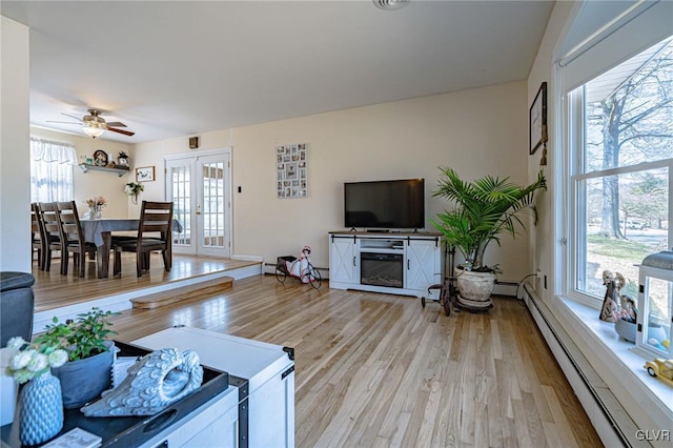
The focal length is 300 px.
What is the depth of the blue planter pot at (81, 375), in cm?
77.1
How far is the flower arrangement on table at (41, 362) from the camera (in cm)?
63.9
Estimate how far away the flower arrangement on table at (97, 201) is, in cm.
439.3
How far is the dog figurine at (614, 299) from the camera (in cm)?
164.8
